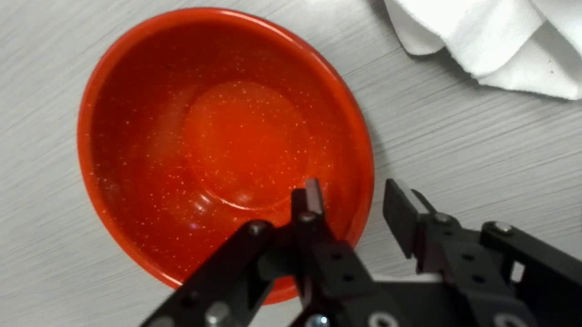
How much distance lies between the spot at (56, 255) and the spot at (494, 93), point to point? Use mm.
369
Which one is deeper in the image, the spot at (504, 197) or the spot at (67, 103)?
spot at (67, 103)
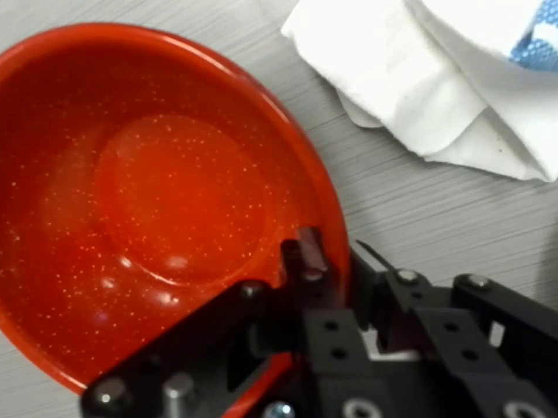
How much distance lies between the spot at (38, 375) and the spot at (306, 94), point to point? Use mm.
296
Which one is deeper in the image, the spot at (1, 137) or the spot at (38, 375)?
spot at (38, 375)
